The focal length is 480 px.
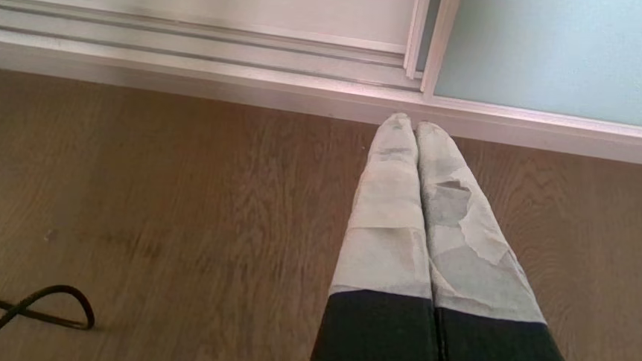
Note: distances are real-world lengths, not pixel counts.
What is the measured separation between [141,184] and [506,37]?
527 millimetres

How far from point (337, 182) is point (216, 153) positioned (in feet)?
0.599

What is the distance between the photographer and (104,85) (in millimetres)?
770

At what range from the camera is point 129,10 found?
74.7cm

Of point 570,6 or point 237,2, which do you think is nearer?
point 570,6

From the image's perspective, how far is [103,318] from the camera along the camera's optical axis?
0.631m

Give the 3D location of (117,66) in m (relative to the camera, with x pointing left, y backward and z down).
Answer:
(0.302, -0.735, -0.171)

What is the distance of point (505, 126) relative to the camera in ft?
2.259

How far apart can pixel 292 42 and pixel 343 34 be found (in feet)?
0.260

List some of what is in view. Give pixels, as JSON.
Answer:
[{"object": "black cable", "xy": [13, 311]}]

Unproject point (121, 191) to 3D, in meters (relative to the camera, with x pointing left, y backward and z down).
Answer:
(0.276, -0.698, 0.015)

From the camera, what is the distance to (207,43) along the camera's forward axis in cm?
72.1

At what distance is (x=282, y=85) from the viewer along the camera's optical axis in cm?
70.4

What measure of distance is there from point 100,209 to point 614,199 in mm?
745

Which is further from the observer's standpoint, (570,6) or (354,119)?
(354,119)

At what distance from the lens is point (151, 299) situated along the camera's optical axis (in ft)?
2.095

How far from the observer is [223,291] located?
641 millimetres
